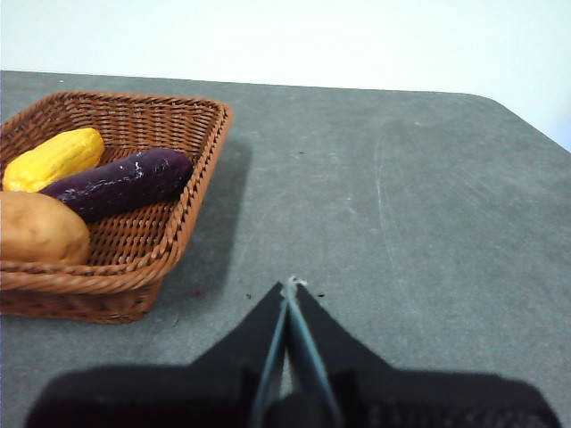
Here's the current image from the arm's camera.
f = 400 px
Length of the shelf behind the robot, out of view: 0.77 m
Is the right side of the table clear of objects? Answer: Yes, it's clear.
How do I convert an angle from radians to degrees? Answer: Multiply the radians by 180 and divide by pi.
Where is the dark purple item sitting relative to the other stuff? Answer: The dark purple item is in the basket, next to the yellow one.
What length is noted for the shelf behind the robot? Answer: 0.77 m
depth of the brown potato located at column 36, row 227
Answer in centimeters. Digits only. Answer: 23.7
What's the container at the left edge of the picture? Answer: A brown woven basket.
